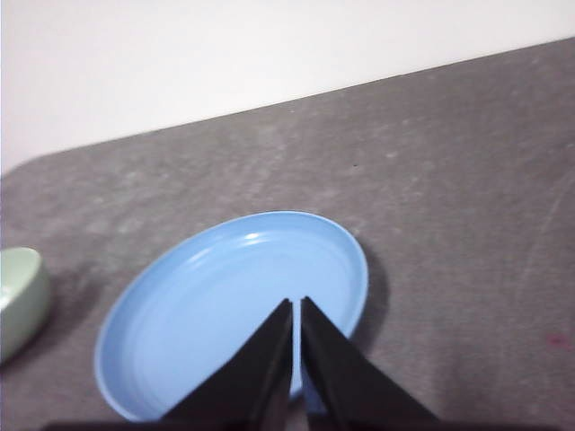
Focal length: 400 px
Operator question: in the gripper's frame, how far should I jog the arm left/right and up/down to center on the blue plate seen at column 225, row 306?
The sideways and vertical offset from the gripper's axis to the blue plate seen at column 225, row 306 is 5.6 centimeters left and 11.3 centimeters down.

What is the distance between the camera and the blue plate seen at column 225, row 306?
In camera coordinates, the blue plate seen at column 225, row 306 has a depth of 32.1 centimeters.

